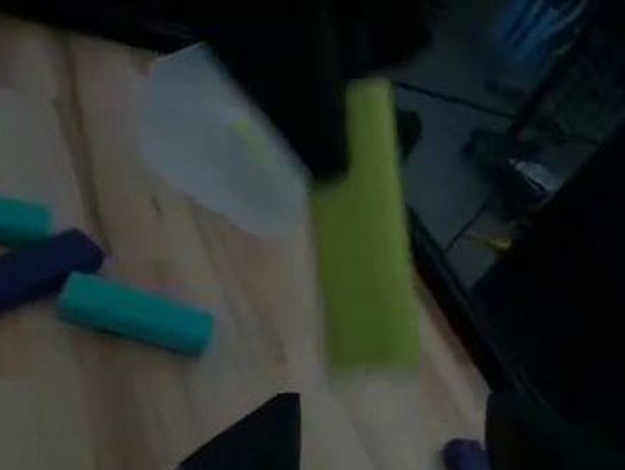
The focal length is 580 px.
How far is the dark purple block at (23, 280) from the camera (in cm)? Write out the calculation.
True size ≈ 2.5 cm
Endpoints: (12, 252), (31, 299)
Apparent size = √((31 - 12)² + (299 - 252)²) = 51 px
Distance from the camera = focal length × true size / apparent size = 580 × 2.5 / 51 = 28.4 cm
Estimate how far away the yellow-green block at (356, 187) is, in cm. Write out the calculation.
True size ≈ 7.4 cm
Endpoints: (347, 90), (375, 365)
Apparent size = √((375 - 347)² + (365 - 90)²) = 276 px
Distance from the camera = focal length × true size / apparent size = 580 × 7.4 / 276 = 15.6 cm
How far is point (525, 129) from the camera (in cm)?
326.7
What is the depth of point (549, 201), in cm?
158.6
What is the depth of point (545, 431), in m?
0.09
